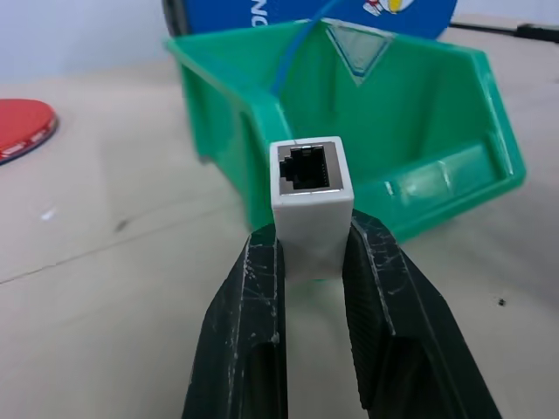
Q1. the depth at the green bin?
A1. 0.185 m

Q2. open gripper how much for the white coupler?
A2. 0.018 m

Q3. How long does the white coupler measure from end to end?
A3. 0.036 m

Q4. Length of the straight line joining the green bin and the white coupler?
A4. 0.139 m

